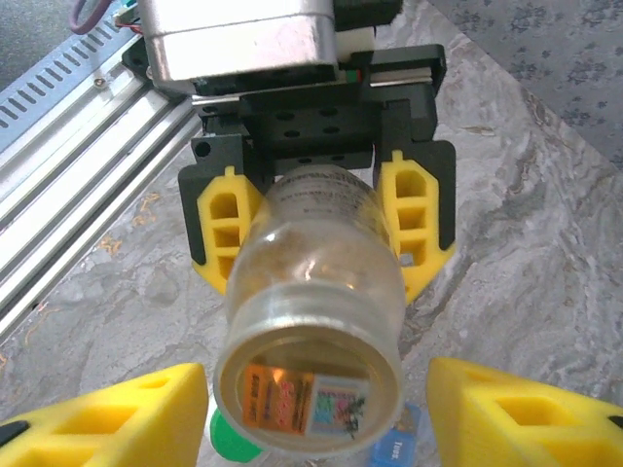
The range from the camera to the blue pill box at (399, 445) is 14.2 inches.
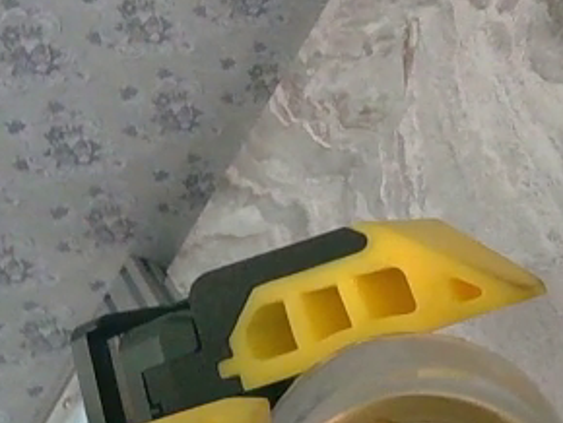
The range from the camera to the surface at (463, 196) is 17.6 inches.
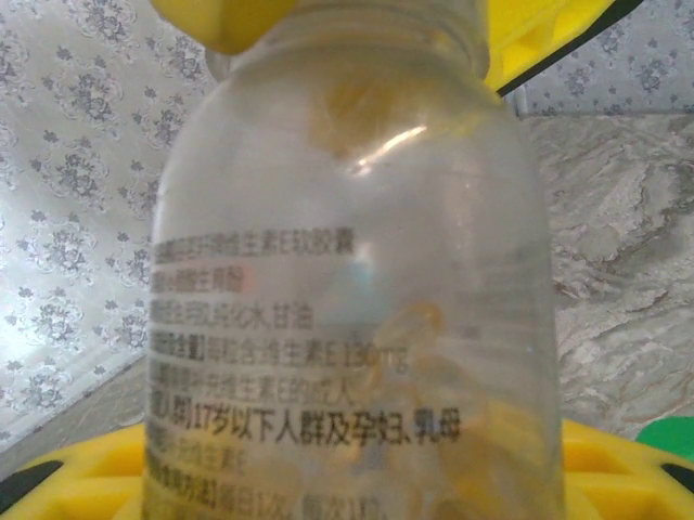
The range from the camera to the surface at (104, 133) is 18.9 inches.
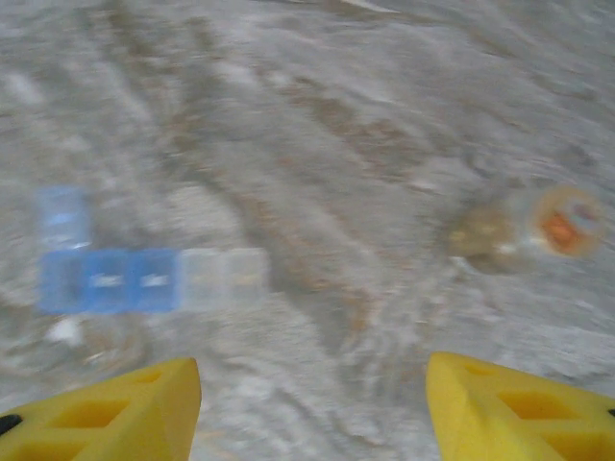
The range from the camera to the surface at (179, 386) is 3.2 inches.
